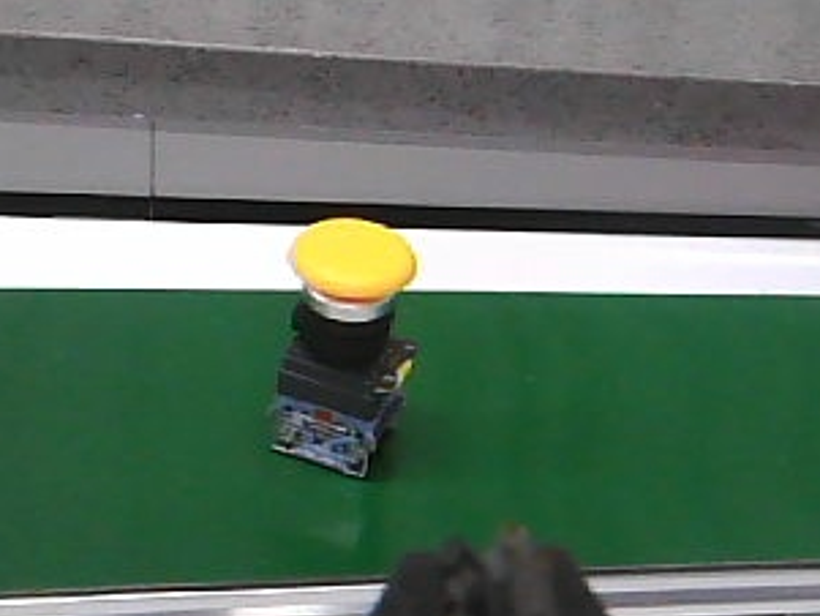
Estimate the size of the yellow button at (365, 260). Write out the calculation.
Actual size ≈ 3.7 cm
Edges: (292, 260), (415, 260)
Apparent size = 415 - 292 = 123 px
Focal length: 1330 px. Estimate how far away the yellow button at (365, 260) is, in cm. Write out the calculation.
Distance from the camera = focal length · actual size / apparent size = 1330 · 3.7 / 123 = 40.0 cm
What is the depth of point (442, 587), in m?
0.109
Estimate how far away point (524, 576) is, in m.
0.111
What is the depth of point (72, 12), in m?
0.619
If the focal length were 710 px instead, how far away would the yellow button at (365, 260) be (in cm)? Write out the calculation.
Distance from the camera = focal length · actual size / apparent size = 710 · 3.7 / 123 = 21.4 cm
